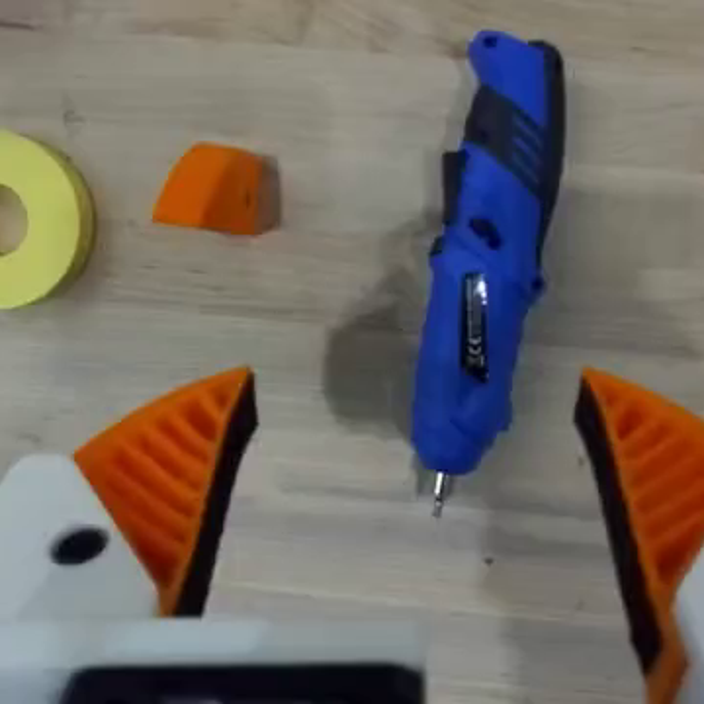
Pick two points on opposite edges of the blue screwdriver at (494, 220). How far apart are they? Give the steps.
Real span ~ 20.2 cm
Endpoints: (457, 476), (520, 41)
Span in pixels = sqrt((520 - 457)**2 + (476 - 41)**2) = 440 px
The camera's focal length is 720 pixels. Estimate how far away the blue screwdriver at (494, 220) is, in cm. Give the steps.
Distance from the camera = focal length * real span / span in pixels = 720 * 20.2 / 440 = 33.1 cm
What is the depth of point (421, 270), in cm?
36.7
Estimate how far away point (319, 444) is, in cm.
37.9
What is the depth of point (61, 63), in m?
0.362
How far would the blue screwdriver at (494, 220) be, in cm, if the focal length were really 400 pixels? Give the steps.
Distance from the camera = focal length * real span / span in pixels = 400 * 20.2 / 440 = 18.4 cm
